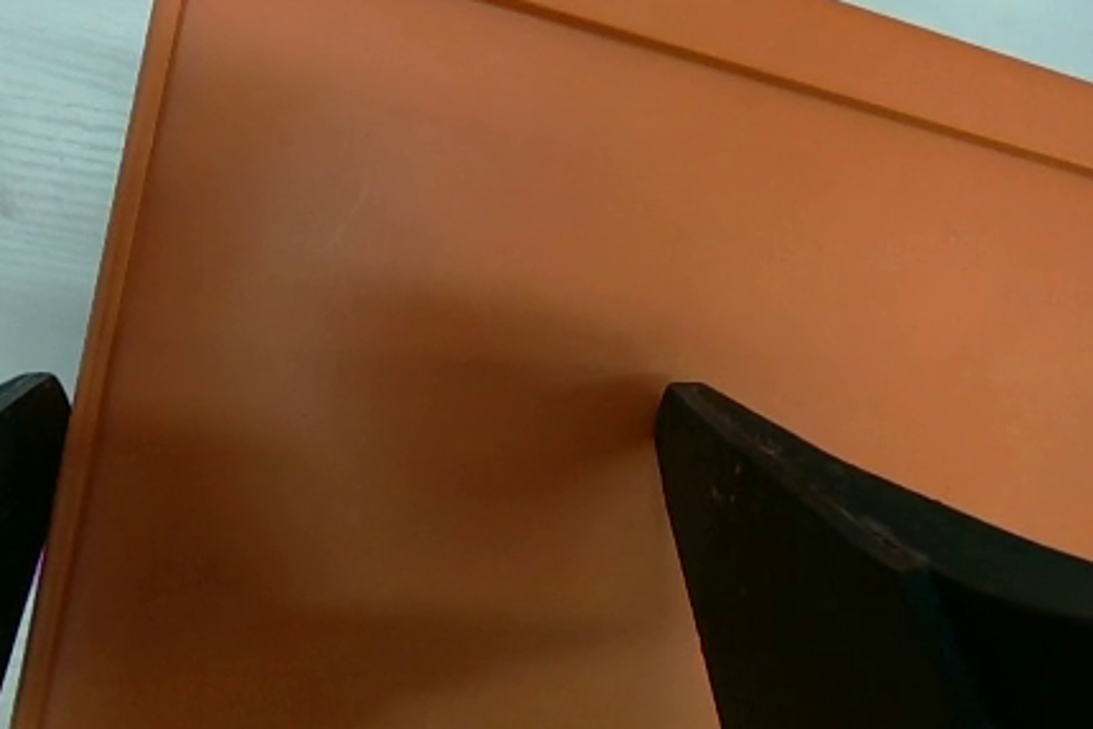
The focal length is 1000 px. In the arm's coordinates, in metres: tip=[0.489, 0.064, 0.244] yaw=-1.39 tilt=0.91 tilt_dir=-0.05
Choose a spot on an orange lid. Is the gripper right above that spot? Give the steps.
Orange lid: at (615, 296)
Spot straight below the gripper: (363, 399)
Error right in the image ≈ 0.034 m
Error up in the image ≈ 0.015 m
Image right, in the arm's axes = (cos(yaw), sin(yaw)) = (cos(-1.39), sin(-1.39)) = (0.180, -0.984)
Image up, in the arm's axes = (-sin(yaw), cos(yaw)) = (0.984, 0.180)
Move = error right × image right + error up × image up = 0.034 × (0.180, -0.984) + 0.015 × (0.984, 0.180) = (0.021, -0.031) m
Target = tip + move = (0.489, 0.064) + (0.021, -0.031) = (0.510, 0.033) m
Length of the move = √(0.021² + (-0.031)²) = 0.037 m
Lined up (within 0.02 m)? 0.037 ≥ 0.02, so no
